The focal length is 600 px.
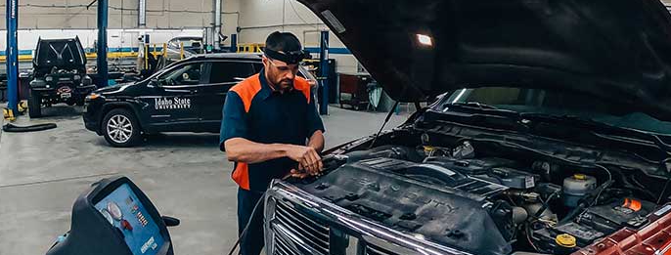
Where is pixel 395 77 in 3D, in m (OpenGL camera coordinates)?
(0.30, 0.25, -2.95)

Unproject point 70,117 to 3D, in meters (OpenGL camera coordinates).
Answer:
(-5.21, 0.20, -12.53)

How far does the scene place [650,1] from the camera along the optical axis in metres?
1.67

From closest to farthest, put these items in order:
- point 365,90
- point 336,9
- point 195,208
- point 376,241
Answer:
point 376,241 → point 336,9 → point 195,208 → point 365,90

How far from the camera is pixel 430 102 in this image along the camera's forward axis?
10.2ft

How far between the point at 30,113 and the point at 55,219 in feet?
25.9

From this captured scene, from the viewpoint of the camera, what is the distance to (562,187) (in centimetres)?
203

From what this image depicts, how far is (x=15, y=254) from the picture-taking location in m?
4.34

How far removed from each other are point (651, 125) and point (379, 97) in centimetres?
1102

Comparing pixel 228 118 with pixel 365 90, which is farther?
pixel 365 90

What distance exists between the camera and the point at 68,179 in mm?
6762

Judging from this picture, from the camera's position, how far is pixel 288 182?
2.26 m

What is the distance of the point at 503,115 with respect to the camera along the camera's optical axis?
2.75 m

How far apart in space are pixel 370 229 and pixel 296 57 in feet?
3.68

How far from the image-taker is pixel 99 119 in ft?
29.1

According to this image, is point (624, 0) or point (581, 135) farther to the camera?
point (581, 135)

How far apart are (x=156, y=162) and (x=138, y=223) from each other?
18.7 feet

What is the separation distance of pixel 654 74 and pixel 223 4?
2056 cm

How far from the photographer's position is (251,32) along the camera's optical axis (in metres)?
20.9

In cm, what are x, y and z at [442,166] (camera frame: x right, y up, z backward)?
(40, -15, -220)

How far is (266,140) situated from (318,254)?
3.11 feet

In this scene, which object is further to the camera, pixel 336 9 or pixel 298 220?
pixel 336 9

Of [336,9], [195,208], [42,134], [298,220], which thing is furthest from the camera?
[42,134]
